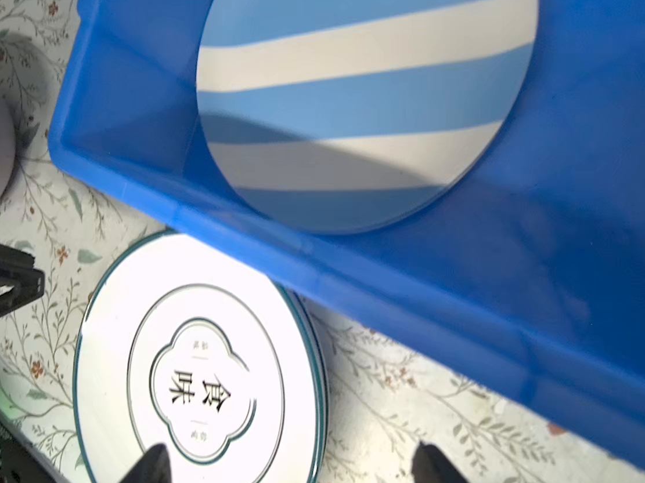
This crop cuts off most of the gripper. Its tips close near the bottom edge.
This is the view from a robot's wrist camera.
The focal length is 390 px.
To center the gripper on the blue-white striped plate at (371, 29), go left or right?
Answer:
Right.
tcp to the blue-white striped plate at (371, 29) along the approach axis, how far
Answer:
0.193 meters.
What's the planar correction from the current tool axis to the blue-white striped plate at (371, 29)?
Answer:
Right by 0.047 meters; up by 0.090 meters.
